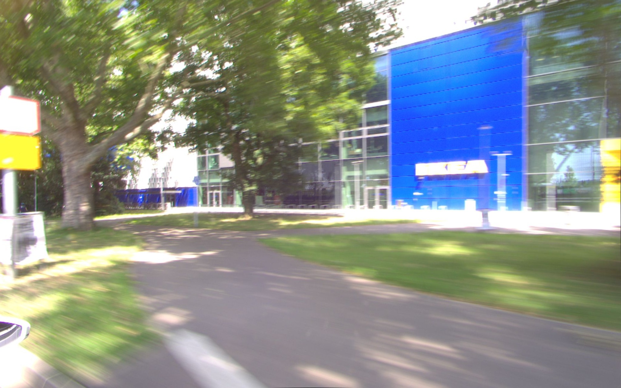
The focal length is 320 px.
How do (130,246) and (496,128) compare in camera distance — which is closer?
(130,246)

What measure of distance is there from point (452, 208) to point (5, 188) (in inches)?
2362

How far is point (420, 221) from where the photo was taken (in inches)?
788

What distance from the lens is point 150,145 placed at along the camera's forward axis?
26709 millimetres

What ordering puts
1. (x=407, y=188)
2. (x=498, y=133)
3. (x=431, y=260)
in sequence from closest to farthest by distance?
1. (x=431, y=260)
2. (x=498, y=133)
3. (x=407, y=188)

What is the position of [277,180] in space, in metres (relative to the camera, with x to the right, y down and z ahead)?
(-2.75, -1.53, 26.18)

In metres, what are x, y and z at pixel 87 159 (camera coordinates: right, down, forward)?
(-9.10, -1.58, 12.95)

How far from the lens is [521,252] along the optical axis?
7.52m

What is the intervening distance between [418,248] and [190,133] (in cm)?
2173

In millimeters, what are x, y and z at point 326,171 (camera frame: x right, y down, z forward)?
(1741, -3043, 35027)

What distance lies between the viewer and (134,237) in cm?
1309

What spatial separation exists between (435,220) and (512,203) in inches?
393

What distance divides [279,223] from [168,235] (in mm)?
7277

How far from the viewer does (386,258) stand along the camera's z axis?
7261 millimetres

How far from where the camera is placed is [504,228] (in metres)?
16.5

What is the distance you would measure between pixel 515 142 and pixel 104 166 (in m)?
40.3

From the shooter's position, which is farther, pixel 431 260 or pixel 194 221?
pixel 194 221

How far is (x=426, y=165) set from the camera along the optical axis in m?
29.2

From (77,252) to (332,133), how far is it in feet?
47.3

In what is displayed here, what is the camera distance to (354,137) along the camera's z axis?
33023mm

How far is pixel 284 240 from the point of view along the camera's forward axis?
1209 centimetres

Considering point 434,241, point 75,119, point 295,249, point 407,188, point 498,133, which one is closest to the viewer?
point 295,249

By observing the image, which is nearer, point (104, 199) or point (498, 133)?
point (498, 133)
